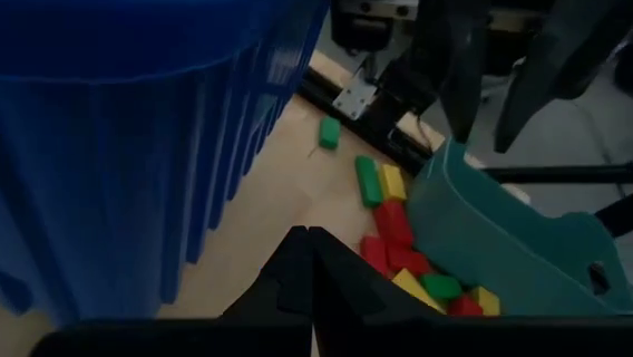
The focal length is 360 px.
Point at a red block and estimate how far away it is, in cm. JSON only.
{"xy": [389, 214], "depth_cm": 49.9}
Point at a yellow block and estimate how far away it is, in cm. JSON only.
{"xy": [389, 172], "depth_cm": 55.7}
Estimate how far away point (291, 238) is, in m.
0.10
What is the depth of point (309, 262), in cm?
7.9
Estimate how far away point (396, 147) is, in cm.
62.4
